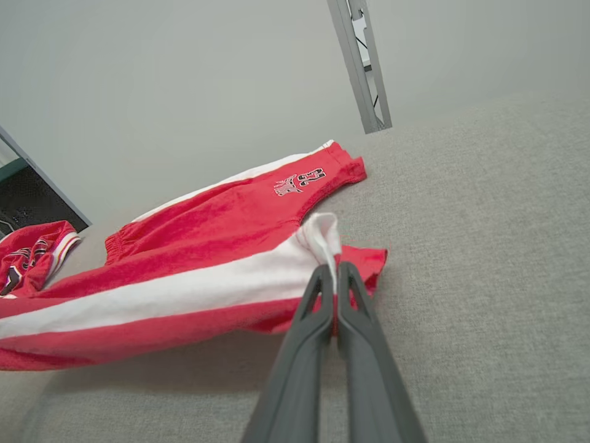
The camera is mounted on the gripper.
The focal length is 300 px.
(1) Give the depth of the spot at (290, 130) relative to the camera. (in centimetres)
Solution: 78.2 centimetres
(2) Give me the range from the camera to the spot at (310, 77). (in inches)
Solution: 27.6 inches
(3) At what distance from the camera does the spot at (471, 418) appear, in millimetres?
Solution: 120 millimetres
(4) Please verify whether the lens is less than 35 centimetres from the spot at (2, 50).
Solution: no
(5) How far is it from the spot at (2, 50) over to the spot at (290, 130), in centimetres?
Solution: 72.6 centimetres
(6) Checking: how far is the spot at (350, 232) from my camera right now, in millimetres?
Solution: 247 millimetres
